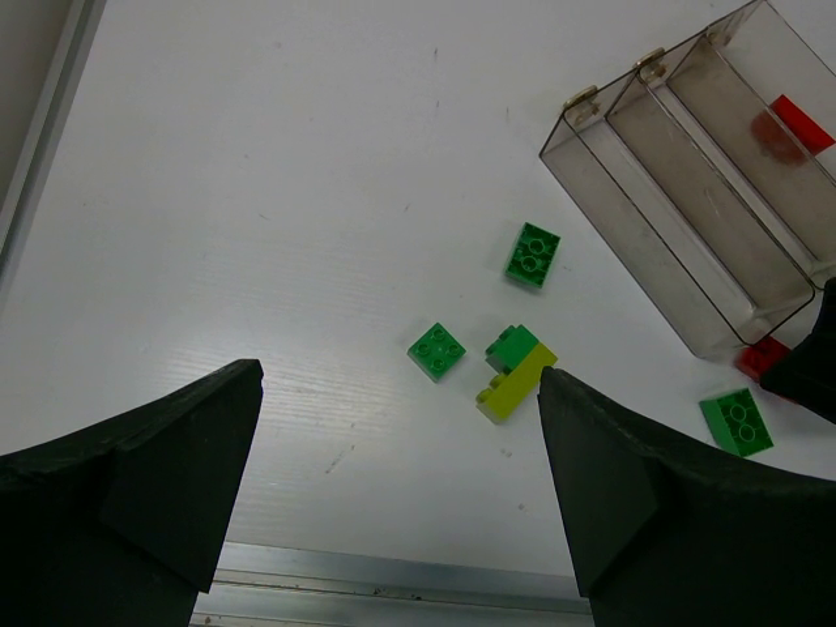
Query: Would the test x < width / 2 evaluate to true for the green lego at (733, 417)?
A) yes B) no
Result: B
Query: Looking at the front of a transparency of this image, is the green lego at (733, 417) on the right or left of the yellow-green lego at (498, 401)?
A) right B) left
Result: A
